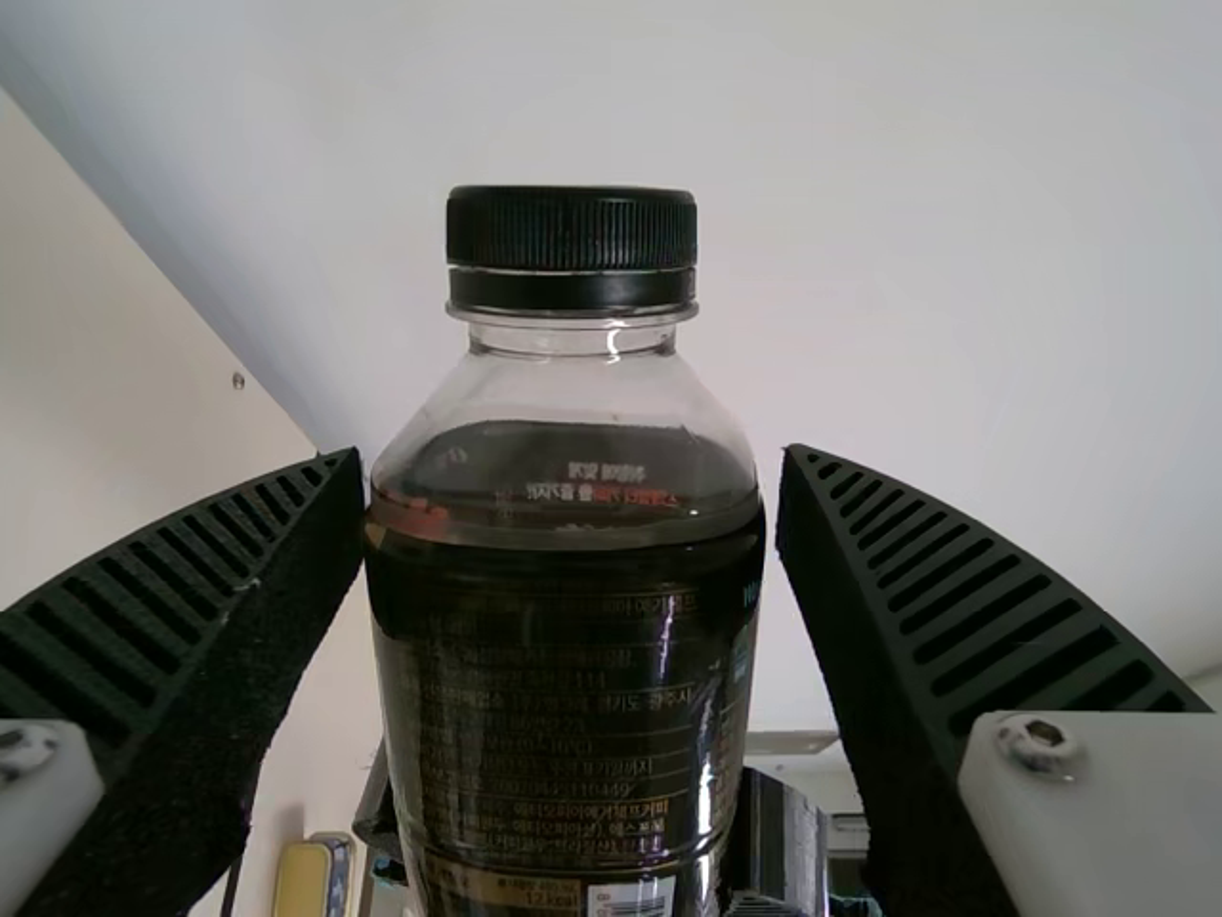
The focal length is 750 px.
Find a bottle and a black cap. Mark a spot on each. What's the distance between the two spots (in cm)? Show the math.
Bottle: at (566, 516), depth ≈ 9.8 cm
Black cap: at (527, 249), depth ≈ 10.1 cm
Difference across the image ≈ 3.6 cm
Depth difference = 10.1 - 9.8 = 0.3 cm
Distance = sqrt(difference across the image^2 + depth difference^2) = sqrt(3.6^2 + 0.3^2) = 3.6 cm
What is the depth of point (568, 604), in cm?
9.6
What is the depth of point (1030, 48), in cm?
41.8
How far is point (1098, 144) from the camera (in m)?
0.467
